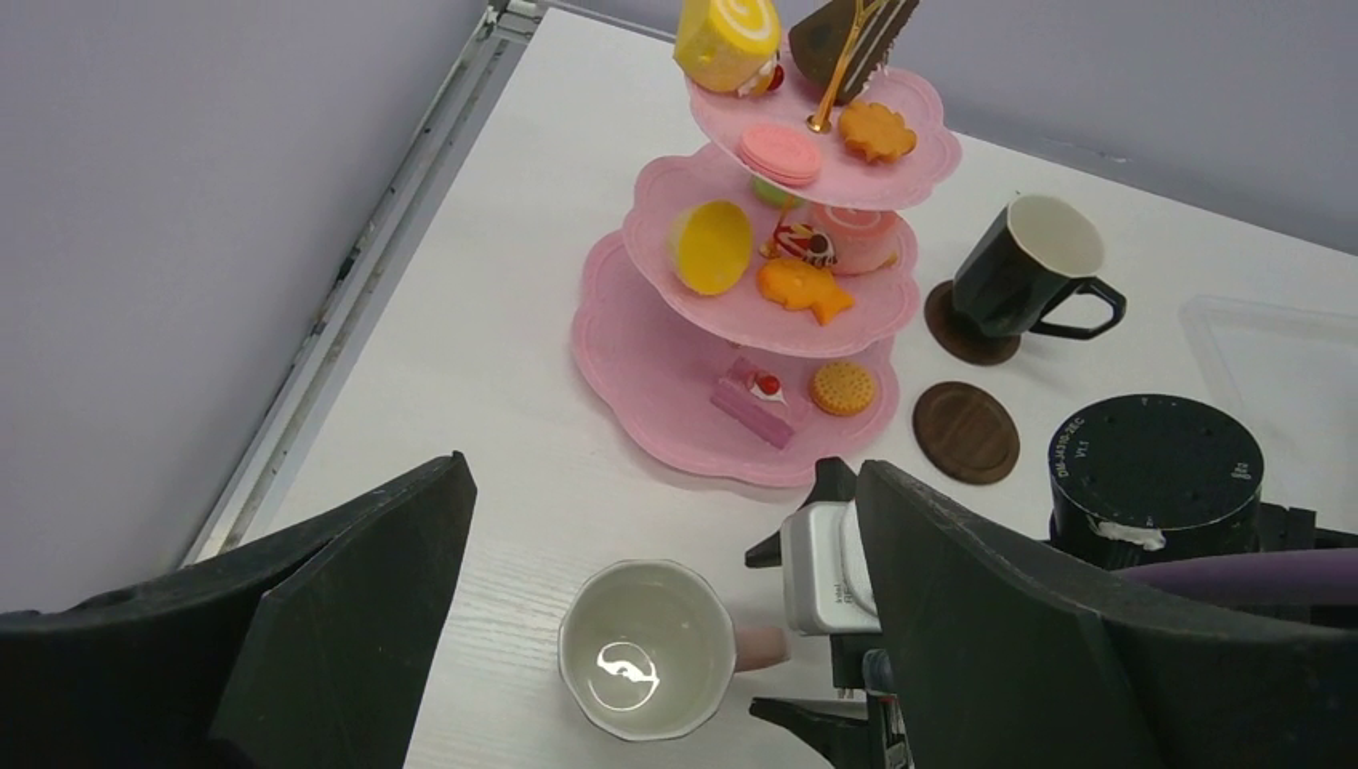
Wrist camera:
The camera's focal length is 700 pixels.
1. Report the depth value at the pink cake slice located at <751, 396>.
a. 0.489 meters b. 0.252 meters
a.
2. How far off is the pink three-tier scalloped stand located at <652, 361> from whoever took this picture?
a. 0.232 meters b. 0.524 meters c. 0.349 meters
b.
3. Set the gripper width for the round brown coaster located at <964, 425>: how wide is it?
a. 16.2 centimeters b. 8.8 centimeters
b.
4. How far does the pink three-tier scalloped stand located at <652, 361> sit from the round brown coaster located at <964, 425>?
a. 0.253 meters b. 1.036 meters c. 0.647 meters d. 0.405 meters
a.
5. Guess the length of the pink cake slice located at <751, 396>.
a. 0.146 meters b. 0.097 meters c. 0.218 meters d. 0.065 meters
d.
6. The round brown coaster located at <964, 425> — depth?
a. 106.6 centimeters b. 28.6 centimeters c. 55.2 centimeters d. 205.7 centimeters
c.
